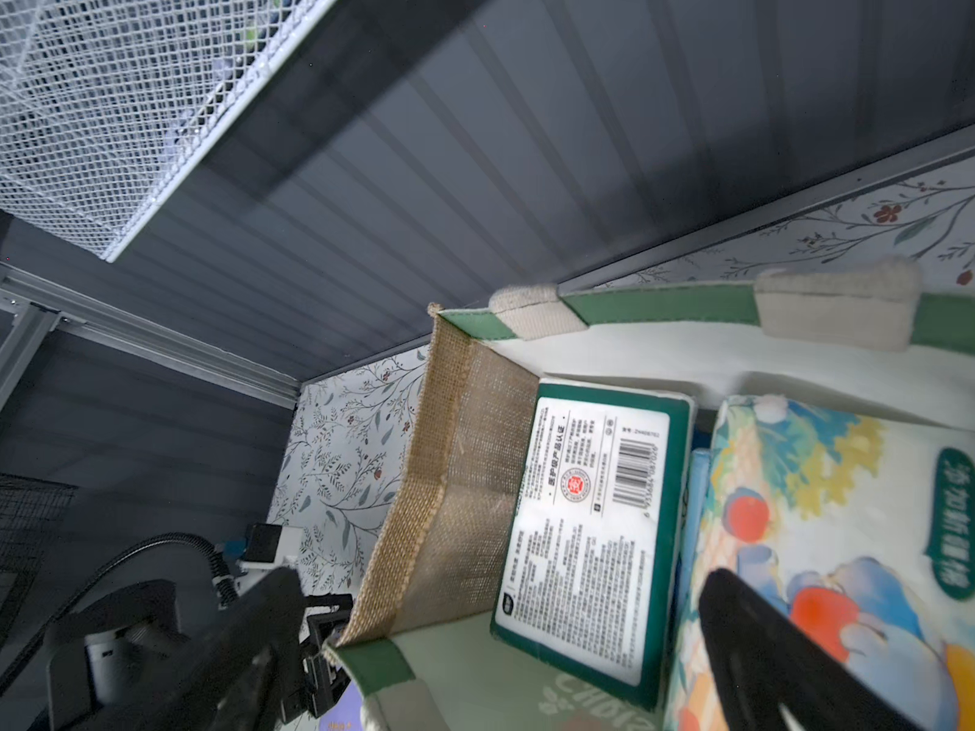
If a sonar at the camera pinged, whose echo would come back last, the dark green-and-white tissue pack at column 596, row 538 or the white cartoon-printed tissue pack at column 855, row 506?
The dark green-and-white tissue pack.
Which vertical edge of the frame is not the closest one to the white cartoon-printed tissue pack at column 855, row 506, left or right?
Left.
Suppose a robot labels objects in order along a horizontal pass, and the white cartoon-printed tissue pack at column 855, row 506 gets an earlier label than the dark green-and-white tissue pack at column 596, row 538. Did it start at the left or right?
Right.
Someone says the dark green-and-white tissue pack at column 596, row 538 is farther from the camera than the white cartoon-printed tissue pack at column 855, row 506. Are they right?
Yes.
